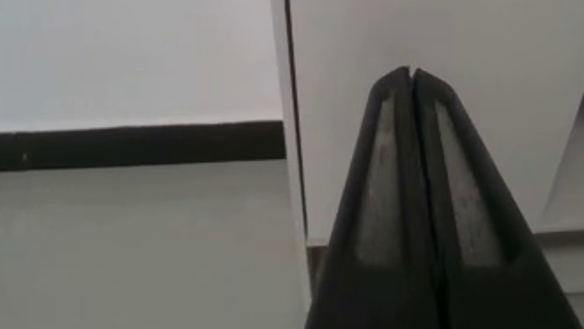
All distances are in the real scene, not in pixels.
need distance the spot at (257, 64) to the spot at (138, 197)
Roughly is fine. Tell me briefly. Close to 276 millimeters.
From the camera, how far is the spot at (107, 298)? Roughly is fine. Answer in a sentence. That's 825 millimeters.
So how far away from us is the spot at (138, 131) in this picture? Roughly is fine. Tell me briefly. Looks like 919 millimeters.
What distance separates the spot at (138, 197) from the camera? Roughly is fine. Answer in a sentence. It's about 925 millimeters away.
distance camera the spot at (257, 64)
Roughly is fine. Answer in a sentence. It's about 841 millimeters away.
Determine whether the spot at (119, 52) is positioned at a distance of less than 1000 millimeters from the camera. yes
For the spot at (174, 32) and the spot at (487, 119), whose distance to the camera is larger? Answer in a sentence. The spot at (174, 32) is the more distant one.
